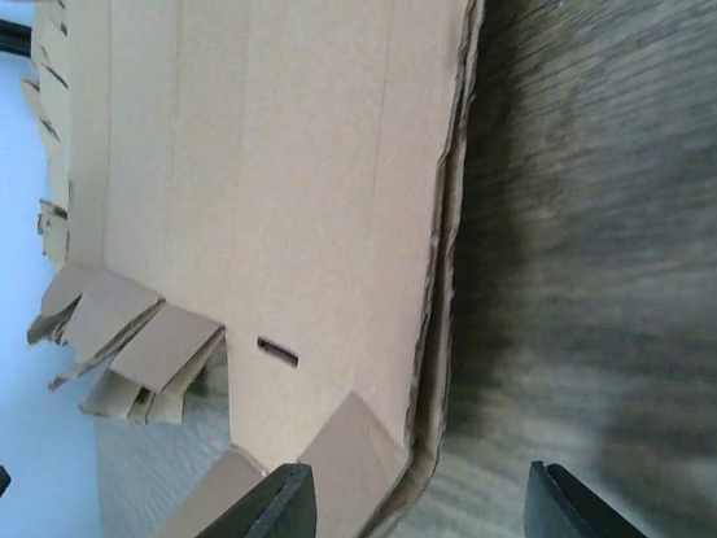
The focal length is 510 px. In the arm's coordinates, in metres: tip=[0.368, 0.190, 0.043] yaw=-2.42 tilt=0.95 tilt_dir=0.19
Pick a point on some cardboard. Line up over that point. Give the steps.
Cardboard: pixel (261, 152)
Going straight down, the gripper lands at: (524, 462)
Gap right in the picture ≈ -0.111 m
Gap up in the picture ≈ 0.092 m
Picture right, in the arm's axes = (cos(yaw), sin(yaw)) = (cos(-2.42), sin(-2.42)) = (-0.751, -0.661)
Picture up, in the arm's axes = (-sin(yaw), cos(yaw)) = (0.661, -0.751)
Move = gap right × picture right + gap up × picture up = -0.111 × (-0.751, -0.661) + 0.092 × (0.661, -0.751) = (0.144, 0.004) m
Target = tip + move = (0.368, 0.190) + (0.144, 0.004) = (0.512, 0.194) m
Distance to move = √(0.144² + 0.004²) = 0.144 m
Lined up before moving (within 0.02 m)? 0.144 ≥ 0.02, so no
